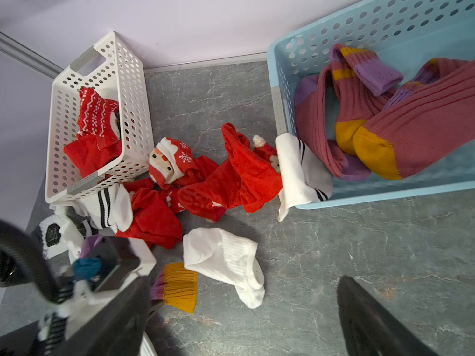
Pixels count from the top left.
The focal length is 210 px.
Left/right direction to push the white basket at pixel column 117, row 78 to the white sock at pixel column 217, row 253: right.
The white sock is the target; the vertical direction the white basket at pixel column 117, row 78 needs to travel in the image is down.
